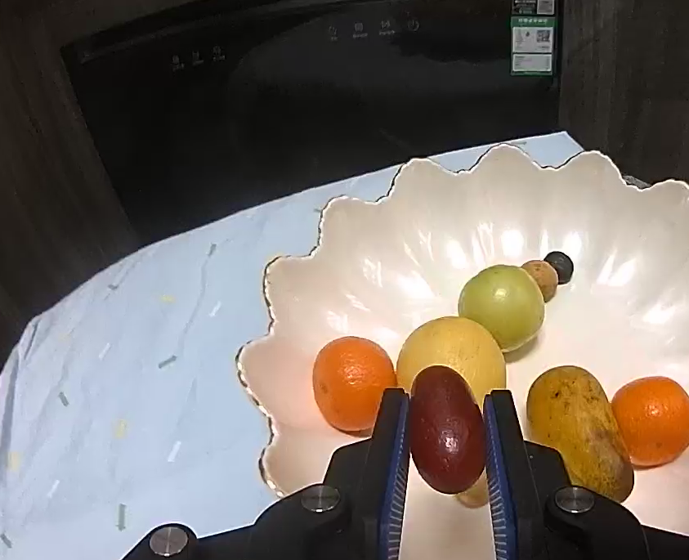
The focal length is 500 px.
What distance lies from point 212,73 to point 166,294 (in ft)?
0.91

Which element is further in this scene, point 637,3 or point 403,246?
point 637,3

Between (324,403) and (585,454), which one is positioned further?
(324,403)

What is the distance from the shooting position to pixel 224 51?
0.50 meters

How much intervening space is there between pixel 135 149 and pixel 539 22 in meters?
0.51

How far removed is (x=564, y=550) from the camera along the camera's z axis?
65mm

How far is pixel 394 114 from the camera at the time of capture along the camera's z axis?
0.52 metres

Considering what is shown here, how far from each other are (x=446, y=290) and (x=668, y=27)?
0.37 metres

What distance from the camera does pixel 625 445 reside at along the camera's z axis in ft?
0.63

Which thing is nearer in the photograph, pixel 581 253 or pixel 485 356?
pixel 485 356

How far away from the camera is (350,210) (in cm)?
30.8

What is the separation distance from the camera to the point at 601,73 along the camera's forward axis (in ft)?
1.43

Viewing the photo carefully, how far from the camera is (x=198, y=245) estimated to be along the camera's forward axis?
417 millimetres

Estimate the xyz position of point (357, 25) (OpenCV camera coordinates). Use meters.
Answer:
(0.004, -0.253, 0.457)

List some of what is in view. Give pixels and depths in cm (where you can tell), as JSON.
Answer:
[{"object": "brownish mango", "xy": [575, 429], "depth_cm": 18.3}, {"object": "green round fruit", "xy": [502, 306], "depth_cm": 24.8}, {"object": "scalloped white bowl", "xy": [657, 229], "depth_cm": 26.5}, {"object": "yellow lemon", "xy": [453, 356]}, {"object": "blue tablecloth", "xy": [126, 417], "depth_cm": 29.9}]

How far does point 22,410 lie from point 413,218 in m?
0.32

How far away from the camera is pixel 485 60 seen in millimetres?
457

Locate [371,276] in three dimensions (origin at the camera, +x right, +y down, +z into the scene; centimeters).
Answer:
(1.6, -0.2, 30.5)
